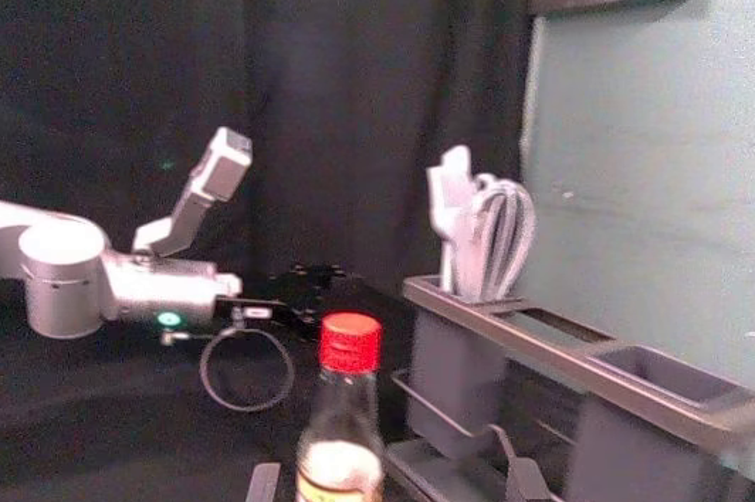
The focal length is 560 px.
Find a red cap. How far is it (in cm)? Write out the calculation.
Location: (349, 336)
Edges: (347, 372), (353, 314)
Span in the image = √((353 − 347)² + (372 − 314)²) = 58 px
Physical span ≈ 3.1 cm
Distance from the camera = focal length × physical span ÷ span in the image = 560 × 3.1 ÷ 58 = 29.9 cm
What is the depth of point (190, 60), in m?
0.802
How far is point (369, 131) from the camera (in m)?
0.954
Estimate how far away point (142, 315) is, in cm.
45.8
